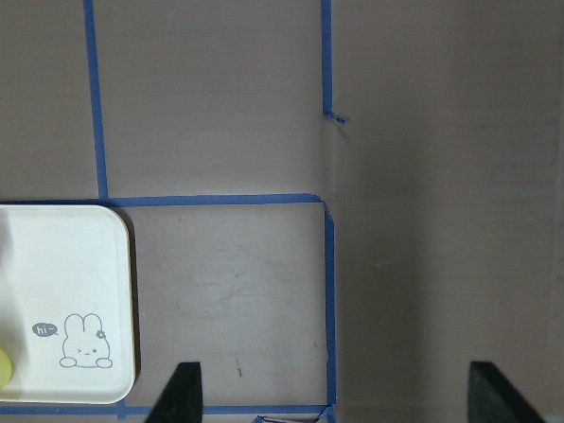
- Project the fingertip-to-small long-eared drawing at (85, 343) vector onto the approach axis: how long is it in inches?
- 12.3 inches.
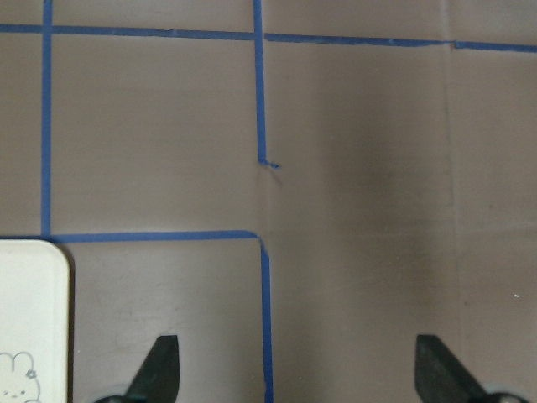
- Project the fingertip-to-small long-eared drawing at (19, 384) vector onto the approach axis: how long is it in inches?
- 9.4 inches.
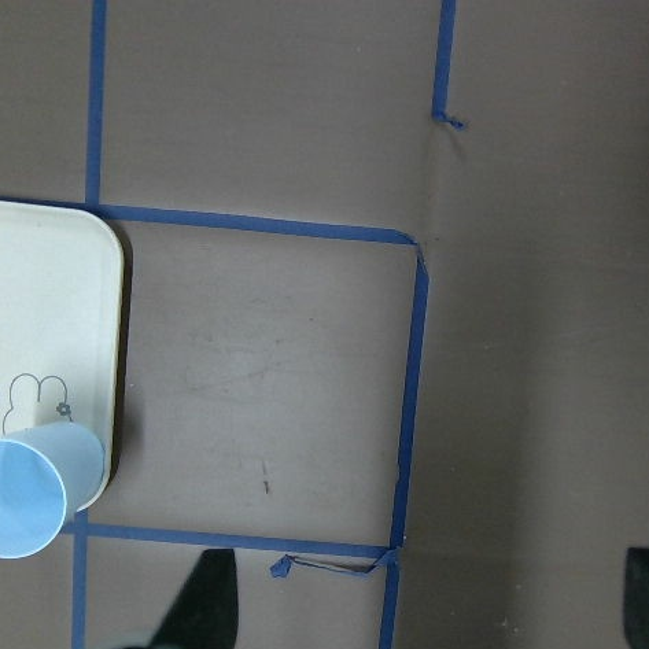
- Project the fingertip-to-cup at (19, 483) vector onto the approach axis: how long is it in inches?
- 11.1 inches.
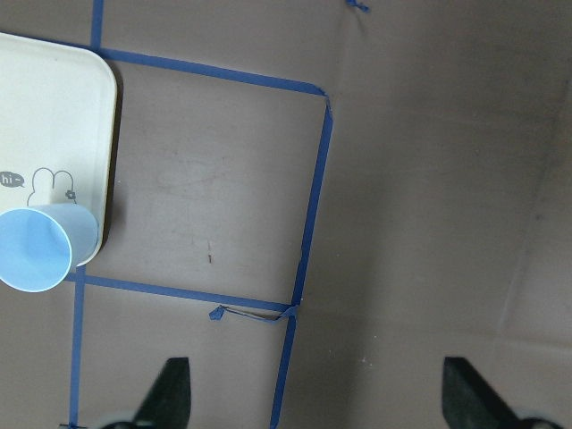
- Project the fingertip-to-cup at (48, 239) vector onto the approach axis: how long is it in inches?
- 10.8 inches.
